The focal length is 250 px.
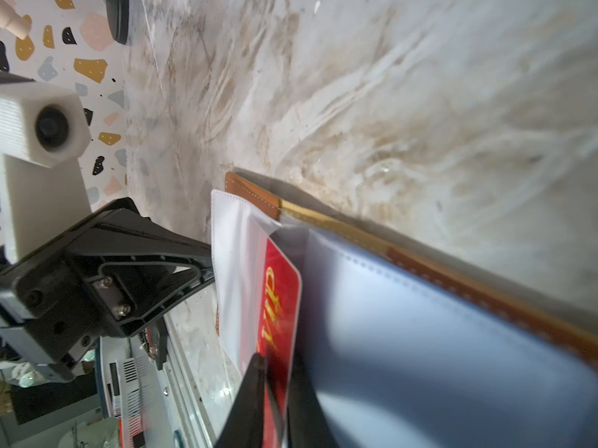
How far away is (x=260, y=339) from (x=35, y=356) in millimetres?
125

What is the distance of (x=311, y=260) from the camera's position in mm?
88

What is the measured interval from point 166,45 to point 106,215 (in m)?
0.160

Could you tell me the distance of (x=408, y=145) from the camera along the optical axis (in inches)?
2.67

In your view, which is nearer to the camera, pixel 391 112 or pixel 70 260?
pixel 391 112

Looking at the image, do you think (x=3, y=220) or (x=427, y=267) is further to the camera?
(x=3, y=220)

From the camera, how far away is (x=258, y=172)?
12.1 cm

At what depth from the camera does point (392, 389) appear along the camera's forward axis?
69mm

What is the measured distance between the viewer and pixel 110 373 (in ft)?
1.973

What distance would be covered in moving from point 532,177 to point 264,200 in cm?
8.3

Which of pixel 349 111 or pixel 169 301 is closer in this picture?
pixel 349 111

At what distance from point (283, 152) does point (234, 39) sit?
0.071 m

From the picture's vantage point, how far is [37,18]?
0.384 m

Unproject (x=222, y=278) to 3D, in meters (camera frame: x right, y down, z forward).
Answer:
(-0.043, 0.028, 0.137)

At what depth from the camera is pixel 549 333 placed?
50 millimetres

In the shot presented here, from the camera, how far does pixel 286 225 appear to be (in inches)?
3.85

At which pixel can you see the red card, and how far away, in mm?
(279,294), 83 mm

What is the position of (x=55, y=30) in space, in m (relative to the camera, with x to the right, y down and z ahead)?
(-0.431, -0.320, 0.403)
